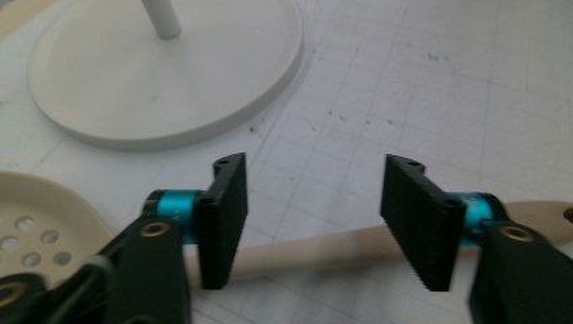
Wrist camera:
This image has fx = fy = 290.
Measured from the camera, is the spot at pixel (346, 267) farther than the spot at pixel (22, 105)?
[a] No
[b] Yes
a
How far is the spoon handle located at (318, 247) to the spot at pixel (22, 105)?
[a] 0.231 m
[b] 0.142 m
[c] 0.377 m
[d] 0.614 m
a
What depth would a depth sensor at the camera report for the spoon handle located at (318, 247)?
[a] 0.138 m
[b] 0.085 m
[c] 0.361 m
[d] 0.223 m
a
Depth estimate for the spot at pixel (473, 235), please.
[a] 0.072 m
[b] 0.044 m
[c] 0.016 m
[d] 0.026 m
a
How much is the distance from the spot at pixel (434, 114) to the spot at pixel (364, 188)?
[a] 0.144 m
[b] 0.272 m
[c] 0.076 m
c
